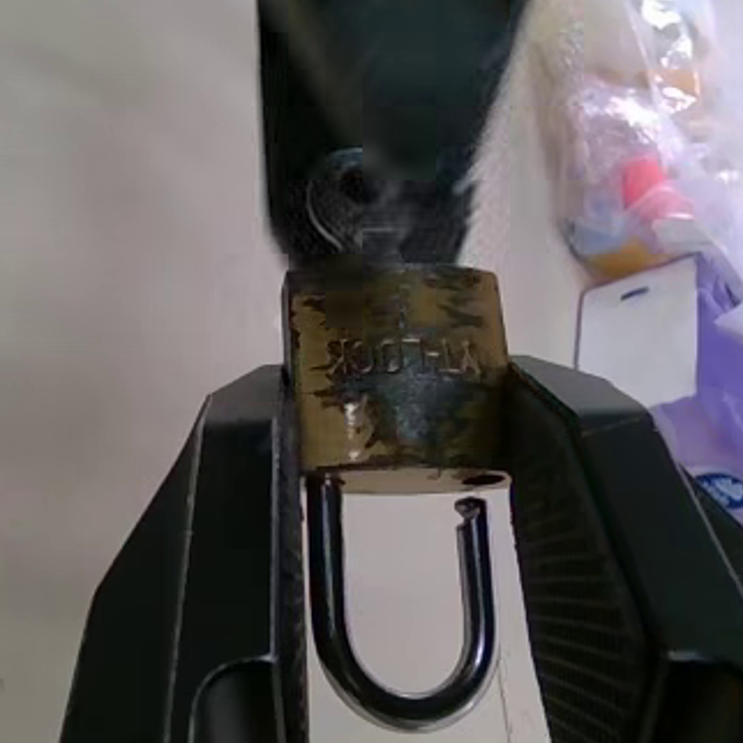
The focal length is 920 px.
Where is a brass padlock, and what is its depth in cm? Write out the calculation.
Pixel: (398, 354)
Endpoints: (291, 377), (501, 377)
Apparent size = 501 - 291 = 210 px
Physical size ≈ 2.2 cm
Distance from the camera = focal length · physical size / apparent size = 920 · 2.2 / 210 = 9.6 cm
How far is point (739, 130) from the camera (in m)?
0.479
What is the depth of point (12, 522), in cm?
17.2
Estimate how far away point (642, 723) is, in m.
0.061
